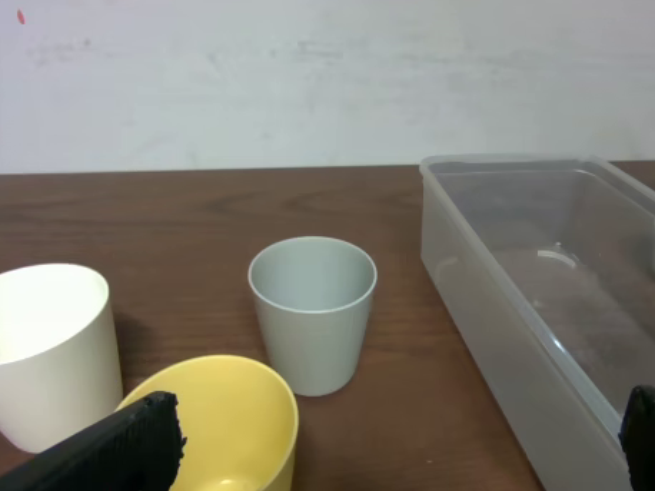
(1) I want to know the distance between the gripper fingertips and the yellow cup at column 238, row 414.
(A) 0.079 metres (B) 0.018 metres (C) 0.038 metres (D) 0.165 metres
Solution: (D) 0.165 metres
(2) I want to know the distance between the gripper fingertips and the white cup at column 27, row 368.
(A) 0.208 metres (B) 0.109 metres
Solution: (A) 0.208 metres
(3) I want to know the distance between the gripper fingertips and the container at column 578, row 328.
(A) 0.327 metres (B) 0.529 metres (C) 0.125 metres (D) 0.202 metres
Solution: (A) 0.327 metres
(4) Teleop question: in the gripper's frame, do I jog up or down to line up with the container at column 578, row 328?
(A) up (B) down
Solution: (B) down
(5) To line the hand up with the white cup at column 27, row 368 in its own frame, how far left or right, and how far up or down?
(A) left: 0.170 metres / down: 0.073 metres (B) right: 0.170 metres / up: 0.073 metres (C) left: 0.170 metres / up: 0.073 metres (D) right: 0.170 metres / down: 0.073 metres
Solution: (A) left: 0.170 metres / down: 0.073 metres
